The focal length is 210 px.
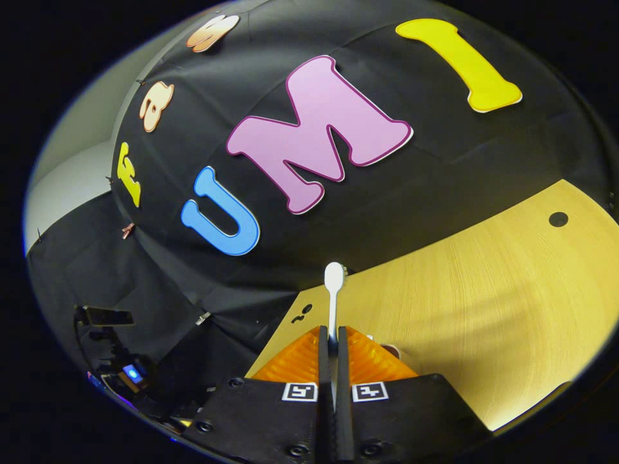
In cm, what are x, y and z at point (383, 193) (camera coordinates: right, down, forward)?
(16.6, -10.0, 44.1)

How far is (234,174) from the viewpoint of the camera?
0.517 metres

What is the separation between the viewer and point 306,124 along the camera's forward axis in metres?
0.387

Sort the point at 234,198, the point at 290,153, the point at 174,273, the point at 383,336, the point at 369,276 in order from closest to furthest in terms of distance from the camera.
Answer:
the point at 383,336
the point at 290,153
the point at 234,198
the point at 369,276
the point at 174,273

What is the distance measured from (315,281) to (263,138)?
23.87 inches

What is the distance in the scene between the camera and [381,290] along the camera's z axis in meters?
0.532

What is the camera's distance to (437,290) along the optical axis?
0.373 metres

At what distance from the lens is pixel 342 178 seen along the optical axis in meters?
0.444

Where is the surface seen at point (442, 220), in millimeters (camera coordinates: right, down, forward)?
(327, -35, 441)

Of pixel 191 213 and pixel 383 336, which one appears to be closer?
pixel 383 336

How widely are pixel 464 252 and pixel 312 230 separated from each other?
405mm

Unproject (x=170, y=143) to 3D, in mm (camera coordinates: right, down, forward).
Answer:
(-461, -328, 506)

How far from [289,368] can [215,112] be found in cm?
59.7

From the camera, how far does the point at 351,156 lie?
40.6cm

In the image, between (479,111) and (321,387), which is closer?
(321,387)

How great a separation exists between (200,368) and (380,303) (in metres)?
0.987

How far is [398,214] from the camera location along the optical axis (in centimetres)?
46.7

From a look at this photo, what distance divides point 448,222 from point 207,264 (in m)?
0.917

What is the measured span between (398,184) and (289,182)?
25.3cm

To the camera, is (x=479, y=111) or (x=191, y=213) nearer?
(x=479, y=111)

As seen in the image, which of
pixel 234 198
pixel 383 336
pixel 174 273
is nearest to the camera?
pixel 383 336

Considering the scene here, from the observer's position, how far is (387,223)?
49.6cm

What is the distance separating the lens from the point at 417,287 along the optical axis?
43.0cm
